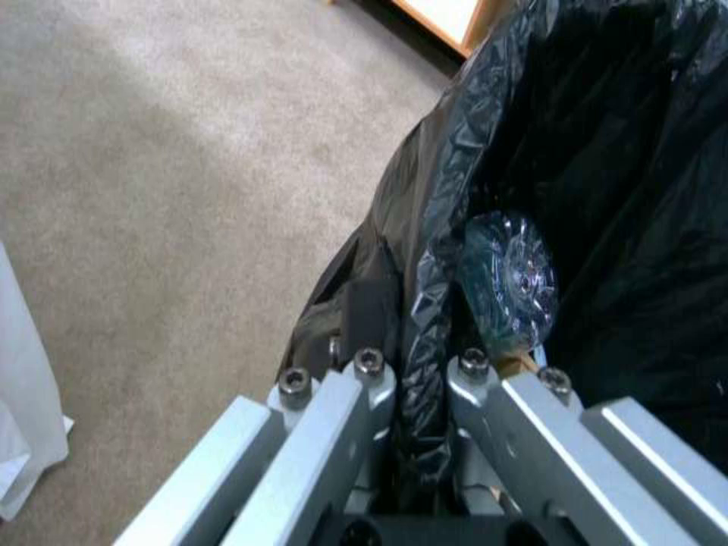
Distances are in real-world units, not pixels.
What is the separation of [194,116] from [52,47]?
31.9 cm

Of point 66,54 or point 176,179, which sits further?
point 66,54

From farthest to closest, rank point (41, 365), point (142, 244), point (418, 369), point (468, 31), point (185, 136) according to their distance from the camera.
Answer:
point (468, 31)
point (185, 136)
point (142, 244)
point (41, 365)
point (418, 369)

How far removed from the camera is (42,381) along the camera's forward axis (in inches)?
15.17

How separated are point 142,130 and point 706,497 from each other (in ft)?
3.00

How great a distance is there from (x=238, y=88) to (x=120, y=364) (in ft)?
2.07

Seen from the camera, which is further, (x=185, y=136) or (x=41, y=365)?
(x=185, y=136)

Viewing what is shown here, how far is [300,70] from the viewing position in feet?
3.63

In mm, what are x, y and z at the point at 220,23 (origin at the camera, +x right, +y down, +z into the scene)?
(-427, -561, 1096)

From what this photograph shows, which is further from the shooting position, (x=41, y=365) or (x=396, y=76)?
(x=396, y=76)

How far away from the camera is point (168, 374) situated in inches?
21.18

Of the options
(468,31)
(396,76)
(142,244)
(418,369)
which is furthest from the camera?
(396,76)

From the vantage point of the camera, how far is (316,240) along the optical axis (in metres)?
0.77

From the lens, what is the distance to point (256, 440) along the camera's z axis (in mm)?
78

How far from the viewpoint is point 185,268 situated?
63.7 centimetres

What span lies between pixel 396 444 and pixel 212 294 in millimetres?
591

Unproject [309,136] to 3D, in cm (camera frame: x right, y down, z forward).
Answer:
(-13.8, -26.5, 95.2)

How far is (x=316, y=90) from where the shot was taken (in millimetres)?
1076

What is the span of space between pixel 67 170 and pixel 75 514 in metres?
0.47

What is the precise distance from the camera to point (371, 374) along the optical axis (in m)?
0.10

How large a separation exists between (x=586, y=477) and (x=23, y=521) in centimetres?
56.9

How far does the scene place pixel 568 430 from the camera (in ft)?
0.25

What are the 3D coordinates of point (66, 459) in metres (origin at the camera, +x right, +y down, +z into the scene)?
(-0.363, 0.171, 0.448)
